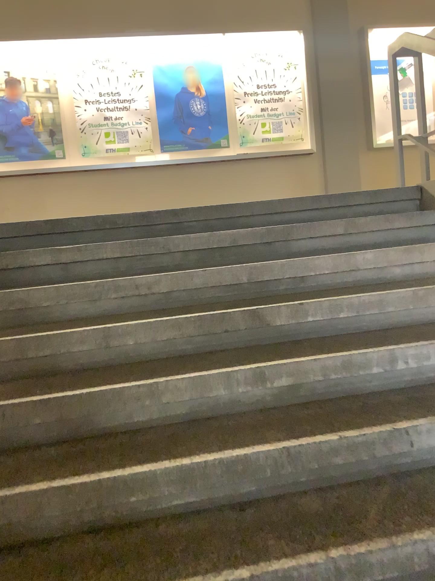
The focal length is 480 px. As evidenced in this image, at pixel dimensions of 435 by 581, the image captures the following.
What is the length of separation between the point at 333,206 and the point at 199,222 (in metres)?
0.78

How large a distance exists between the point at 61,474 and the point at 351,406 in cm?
95

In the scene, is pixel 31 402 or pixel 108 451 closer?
pixel 108 451

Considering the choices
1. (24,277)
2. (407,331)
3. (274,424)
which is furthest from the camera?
(24,277)

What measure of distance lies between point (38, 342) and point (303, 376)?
1.01 metres

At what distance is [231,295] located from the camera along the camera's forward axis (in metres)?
2.20

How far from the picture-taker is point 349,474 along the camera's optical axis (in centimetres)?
147

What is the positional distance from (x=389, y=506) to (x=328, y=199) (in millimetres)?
1878

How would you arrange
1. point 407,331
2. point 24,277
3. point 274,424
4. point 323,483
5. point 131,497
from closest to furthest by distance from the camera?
point 131,497 < point 323,483 < point 274,424 < point 407,331 < point 24,277

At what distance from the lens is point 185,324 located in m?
1.94

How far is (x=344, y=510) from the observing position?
1.32 meters

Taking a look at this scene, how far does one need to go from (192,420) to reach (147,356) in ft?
1.19

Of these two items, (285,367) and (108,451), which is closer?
(108,451)

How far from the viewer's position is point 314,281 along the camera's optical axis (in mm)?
2260

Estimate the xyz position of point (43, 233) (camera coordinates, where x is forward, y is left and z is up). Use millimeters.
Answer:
(2611, 940, 272)

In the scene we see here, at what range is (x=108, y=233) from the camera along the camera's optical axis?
265 centimetres

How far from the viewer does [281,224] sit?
266cm

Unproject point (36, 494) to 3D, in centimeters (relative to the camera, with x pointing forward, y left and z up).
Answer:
(131, 49, -57)

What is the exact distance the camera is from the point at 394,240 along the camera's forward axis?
256 cm

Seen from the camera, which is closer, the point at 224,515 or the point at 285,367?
the point at 224,515

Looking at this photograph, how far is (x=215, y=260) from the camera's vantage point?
2.41m

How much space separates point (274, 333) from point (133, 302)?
2.09 ft

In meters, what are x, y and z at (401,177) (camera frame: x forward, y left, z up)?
(3.05, -1.17, 0.68)
